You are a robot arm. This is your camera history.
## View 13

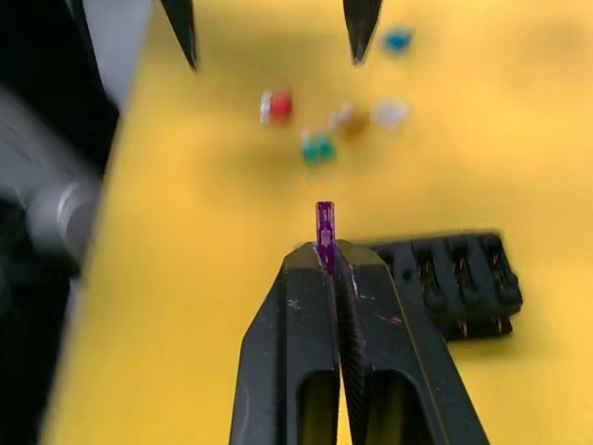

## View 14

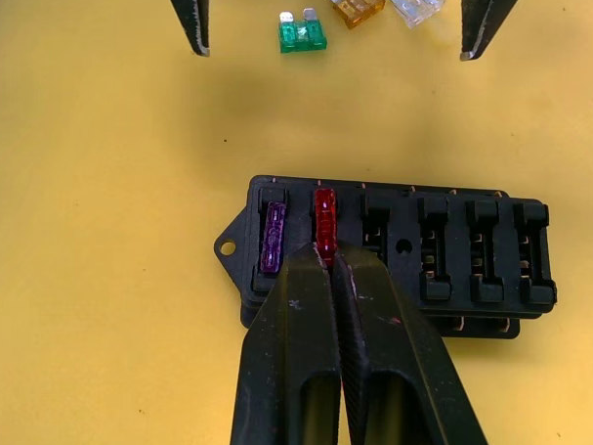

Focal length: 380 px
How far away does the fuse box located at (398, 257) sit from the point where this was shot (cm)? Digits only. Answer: 11.0
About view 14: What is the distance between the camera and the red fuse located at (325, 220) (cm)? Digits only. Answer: 10.4
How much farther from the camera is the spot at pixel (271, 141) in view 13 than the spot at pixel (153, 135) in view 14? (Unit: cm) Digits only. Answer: 8.9
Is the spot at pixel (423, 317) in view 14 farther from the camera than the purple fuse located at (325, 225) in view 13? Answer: no
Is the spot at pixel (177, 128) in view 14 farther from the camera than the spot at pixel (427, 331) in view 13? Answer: yes
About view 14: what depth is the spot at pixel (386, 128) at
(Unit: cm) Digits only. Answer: 14.1
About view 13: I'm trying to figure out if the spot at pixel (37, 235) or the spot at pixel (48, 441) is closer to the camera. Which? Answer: spot at pixel (48, 441)
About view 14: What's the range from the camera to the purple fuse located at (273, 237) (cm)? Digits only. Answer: 10.6
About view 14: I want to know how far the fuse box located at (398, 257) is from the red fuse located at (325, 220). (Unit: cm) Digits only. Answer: 2.4
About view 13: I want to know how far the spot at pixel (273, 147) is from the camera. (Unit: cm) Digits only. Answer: 22.0
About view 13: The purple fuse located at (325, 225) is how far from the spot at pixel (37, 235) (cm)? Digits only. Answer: 32.4
